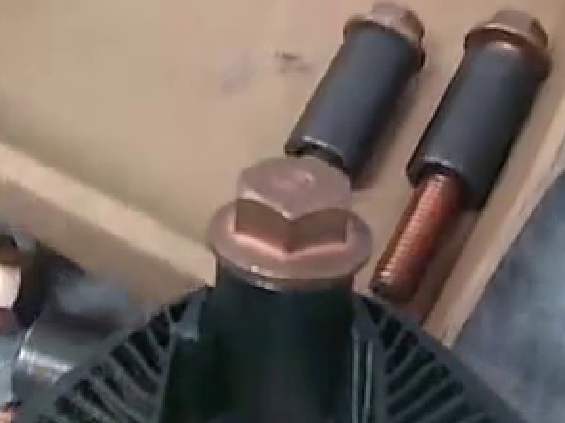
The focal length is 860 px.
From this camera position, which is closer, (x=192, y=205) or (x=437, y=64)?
(x=192, y=205)

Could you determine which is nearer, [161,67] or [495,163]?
[495,163]

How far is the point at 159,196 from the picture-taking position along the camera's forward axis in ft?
0.61

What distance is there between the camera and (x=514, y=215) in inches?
5.80

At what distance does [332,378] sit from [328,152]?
0.245ft

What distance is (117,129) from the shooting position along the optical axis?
0.19 meters

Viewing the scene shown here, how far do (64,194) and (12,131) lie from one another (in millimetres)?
57

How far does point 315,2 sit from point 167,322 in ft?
0.41

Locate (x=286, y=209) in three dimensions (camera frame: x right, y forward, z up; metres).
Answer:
(0.000, 0.099, 0.000)

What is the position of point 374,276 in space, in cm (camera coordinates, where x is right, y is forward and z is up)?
(1.9, 17.5, -1.3)

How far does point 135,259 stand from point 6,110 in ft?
0.22

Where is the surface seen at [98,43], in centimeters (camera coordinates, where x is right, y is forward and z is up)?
(-4.3, 20.4, 4.0)

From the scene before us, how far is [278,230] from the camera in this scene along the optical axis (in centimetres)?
10.0

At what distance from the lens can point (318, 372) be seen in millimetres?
109

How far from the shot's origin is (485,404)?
95 mm

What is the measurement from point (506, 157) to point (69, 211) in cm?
9.3

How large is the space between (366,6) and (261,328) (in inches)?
5.09

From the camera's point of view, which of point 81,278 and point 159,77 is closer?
point 81,278

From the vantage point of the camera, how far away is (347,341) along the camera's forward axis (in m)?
0.11

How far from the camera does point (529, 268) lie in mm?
181

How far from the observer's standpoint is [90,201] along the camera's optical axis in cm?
14.0
